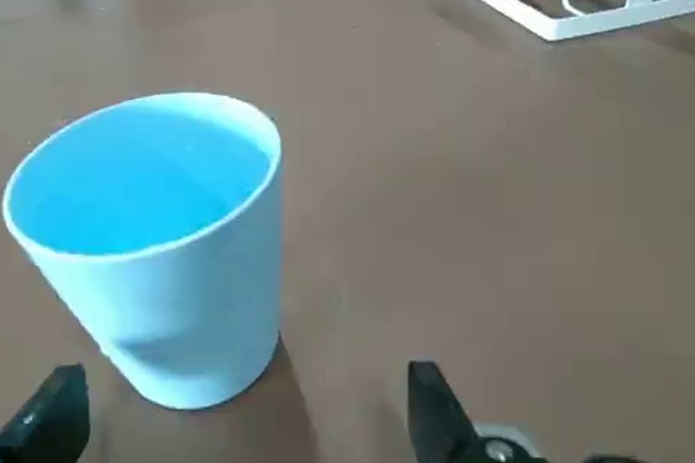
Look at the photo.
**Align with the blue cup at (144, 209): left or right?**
left

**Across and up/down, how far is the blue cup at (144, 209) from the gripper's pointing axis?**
left 0.040 m and up 0.039 m

